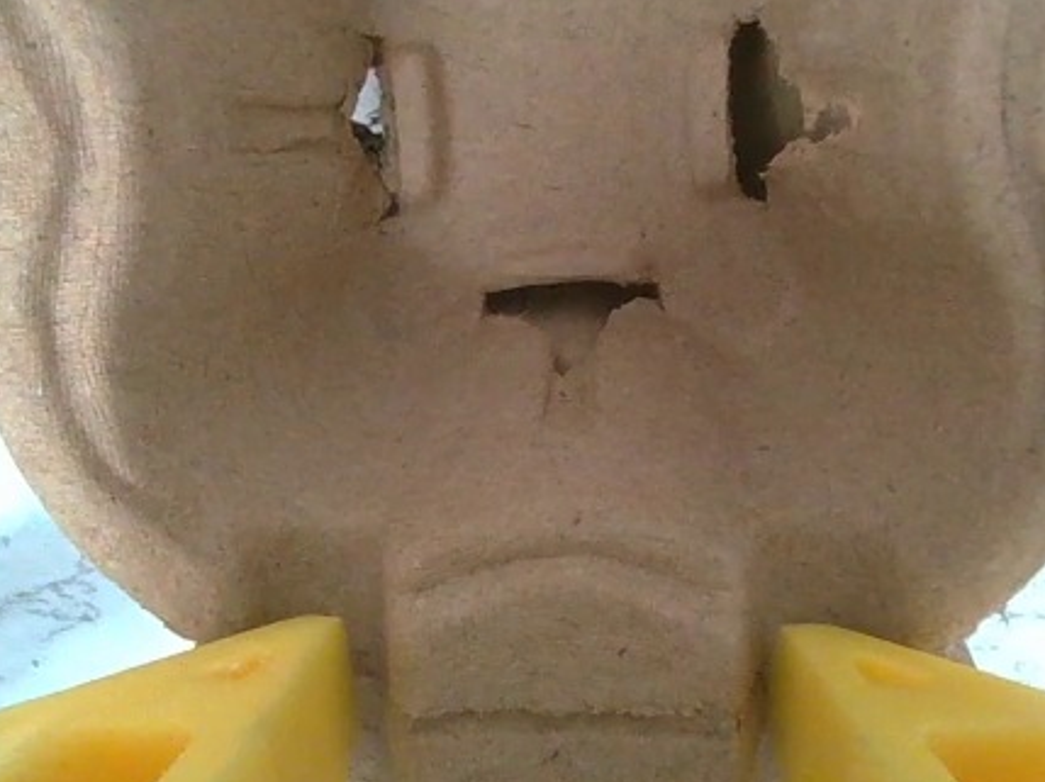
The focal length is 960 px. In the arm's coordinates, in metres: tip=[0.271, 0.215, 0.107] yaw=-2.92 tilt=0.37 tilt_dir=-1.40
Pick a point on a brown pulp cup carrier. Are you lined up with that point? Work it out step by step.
Brown pulp cup carrier: at (729, 303)
Going straight down, the gripper lands at: (562, 662)
Offset right in the picture ≈ 0.022 m
Offset up in the picture ≈ 0.032 m
Picture right, in the arm's axes = (cos(yaw), sin(yaw)) = (cos(-2.92), sin(-2.92)) = (-0.976, -0.220)
Picture up, in the arm's axes = (-sin(yaw), cos(yaw)) = (0.220, -0.976)
Move = offset right × picture right + offset up × picture up = 0.022 × (-0.976, -0.220) + 0.032 × (0.220, -0.976) = (-0.014, -0.036) m
New position = tip + move = (0.271, 0.215) + (-0.014, -0.036) = (0.257, 0.179) m
Distance to move = √((-0.014)² + (-0.036)²) = 0.039 m
Lined up (within 0.02 m)? 0.039 ≥ 0.02, so no
